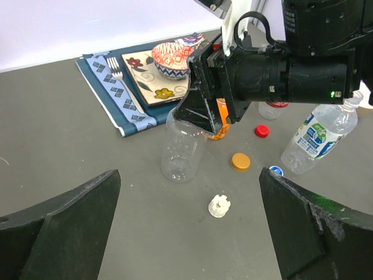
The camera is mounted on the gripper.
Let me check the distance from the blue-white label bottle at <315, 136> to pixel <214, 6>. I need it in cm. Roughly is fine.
About 30 cm

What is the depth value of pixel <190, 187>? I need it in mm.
About 454 mm

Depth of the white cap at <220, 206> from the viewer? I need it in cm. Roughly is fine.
About 41 cm

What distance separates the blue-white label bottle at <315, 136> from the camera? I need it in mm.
About 427 mm

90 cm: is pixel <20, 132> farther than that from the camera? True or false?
False

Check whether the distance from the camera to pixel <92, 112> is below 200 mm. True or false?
False

